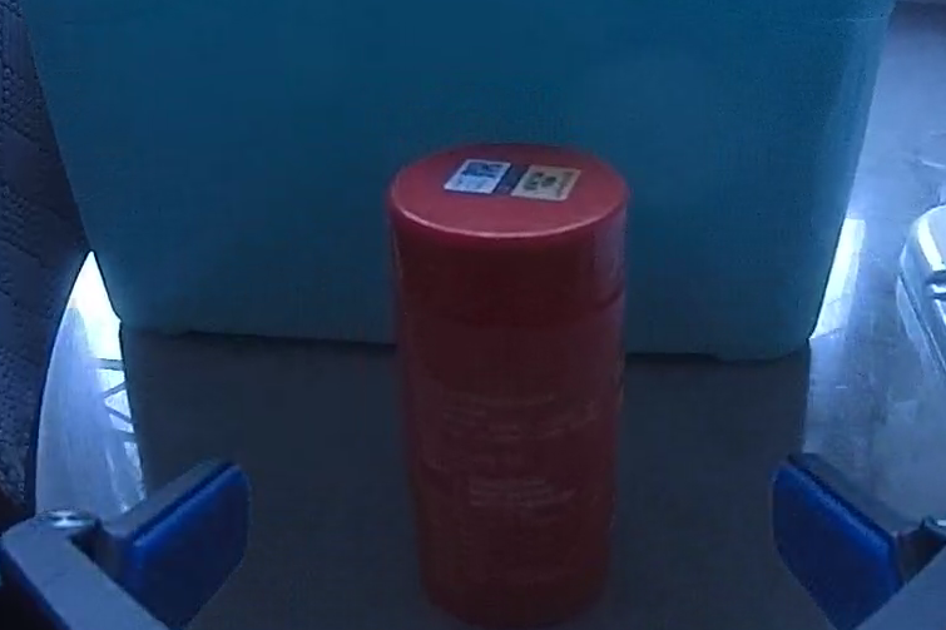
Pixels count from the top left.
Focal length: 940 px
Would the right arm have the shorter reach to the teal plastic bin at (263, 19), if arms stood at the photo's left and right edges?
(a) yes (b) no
b

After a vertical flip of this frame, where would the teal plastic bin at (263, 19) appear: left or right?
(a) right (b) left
b

